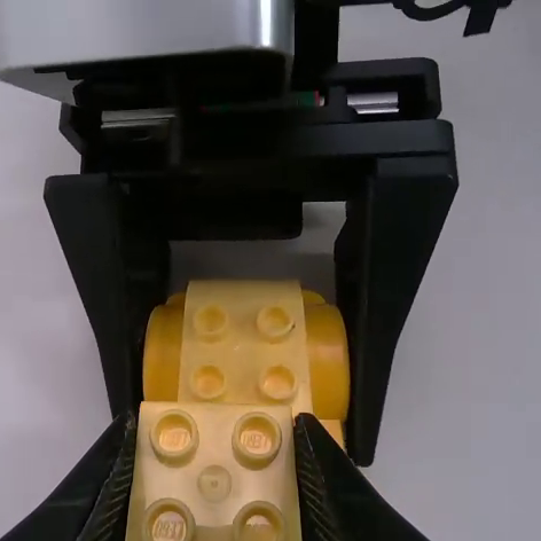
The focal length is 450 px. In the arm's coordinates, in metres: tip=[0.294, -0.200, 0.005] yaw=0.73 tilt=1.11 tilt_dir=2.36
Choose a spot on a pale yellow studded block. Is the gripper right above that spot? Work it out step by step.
Pale yellow studded block: at (216, 483)
Spot straight below the gripper: (208, 441)
Offset right in the picture ≈ 0.002 m
Offset up in the picture ≈ -0.010 m
Picture right, in the arm's axes = (cos(yaw), sin(yaw)) = (cos(0.73), sin(0.73)) = (0.745, 0.667)
Picture up, in the arm's axes = (-sin(yaw), cos(yaw)) = (-0.667, 0.745)
Move = offset right × picture right + offset up × picture up = 0.002 × (0.745, 0.667) + (-0.010) × (-0.667, 0.745) = (0.008, -0.006) m
New position = tip + move = (0.294, -0.200) + (0.008, -0.006) = (0.302, -0.206) m
Distance to move = √(0.008² + (-0.006)²) = 0.010 m
Lined up (within 0.02 m)? 0.010 < 0.02, so yes
